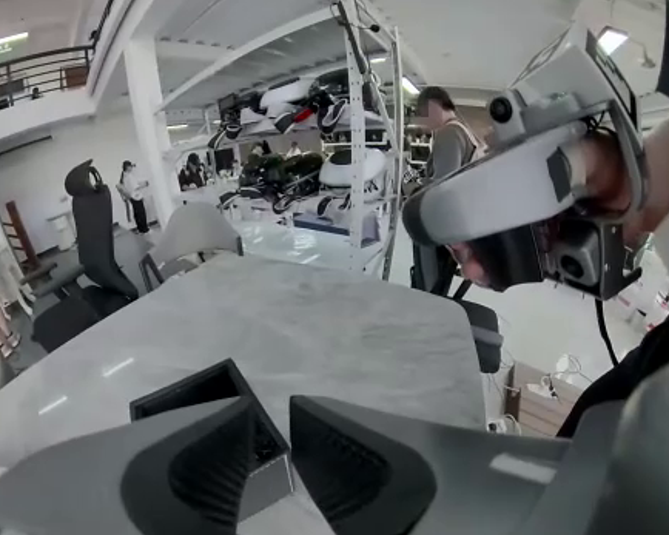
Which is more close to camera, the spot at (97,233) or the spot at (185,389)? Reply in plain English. The nearer one is the spot at (185,389).
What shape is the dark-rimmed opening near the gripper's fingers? It is rectangular.
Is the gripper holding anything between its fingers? No, the gripper's fingers are open with nothing held between them.
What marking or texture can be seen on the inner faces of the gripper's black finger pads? The pads have a ribbed texture of ridges.
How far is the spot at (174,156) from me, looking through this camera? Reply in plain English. Roughly 173.6 centimetres.
